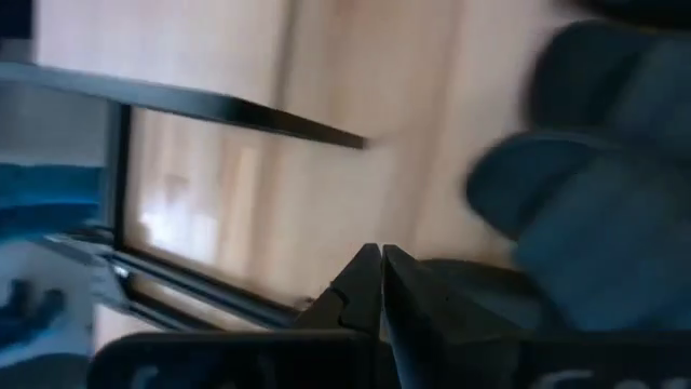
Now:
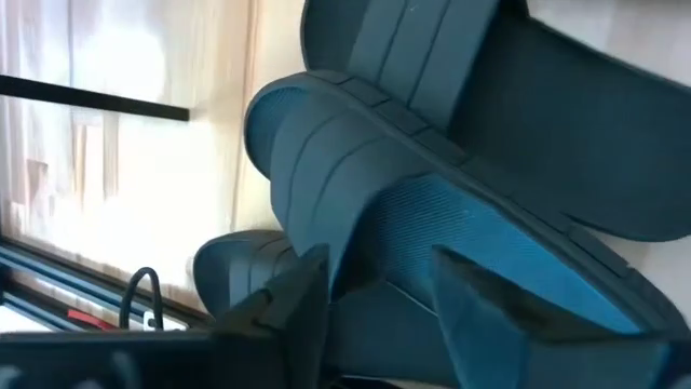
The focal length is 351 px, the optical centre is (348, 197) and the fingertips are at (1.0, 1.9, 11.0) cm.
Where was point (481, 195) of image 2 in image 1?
out of view
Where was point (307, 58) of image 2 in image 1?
[529, 116]
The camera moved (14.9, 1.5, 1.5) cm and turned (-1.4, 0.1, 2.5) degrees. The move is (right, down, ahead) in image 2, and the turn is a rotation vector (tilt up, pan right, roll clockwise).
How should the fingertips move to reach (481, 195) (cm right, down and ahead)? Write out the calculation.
Same point in image 1: out of view, so can't triangulate
Depth ≈ 13.9 cm
Right of the camera = (x − centre x) × depth / focal length = (481 − 348) × 13.9 / 351 = 5.3 cm
Down from the camera = (y − centre y) × depth / focal length = (195 − 197) × 13.9 / 351 = -0.1 cm
From the fingertips = (right, down, depth) − fingertips = (5.3, -0.1, 13.9) − (1.0, 1.9, 11.0) = (4.3, -2.0, 2.9) cm
Between the fingers? no
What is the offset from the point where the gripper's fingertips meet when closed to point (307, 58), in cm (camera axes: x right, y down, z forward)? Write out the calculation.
Same point in image 1: (529, 116)
Lens distortion: small
With the camera's turn undone = (529, 116) rotated by (1.4, -0.1, -2.5) degrees = (525, 99)
Disparity in x = 525 − 307 = 218 px
Pixels from centre = 525 − 348 = 177 px
Depth = (focal length × move right − pixels from centre × move ahead) / disparity = (351 × 14.9 − 177 × 1.5) / 218 = (5229.9 − 265.5) / 218 = 4964.4 / 218 = 22.8 cm
Right of the camera = (x − centre x) × depth / focal length = (307 − 348) × 22.8 / 351 = -2.7 cm
Down from the camera = (y − centre y) × depth / focal length = (58 − 197) × 22.8 / 351 = -9.0 cm
From the fingertips = (right, down, depth) − fingertips = (-2.7, -9.0, 22.8) − (1.0, 1.9, 11.0) = (-3.7, -10.9, 11.8) cm
Between the fingers? no
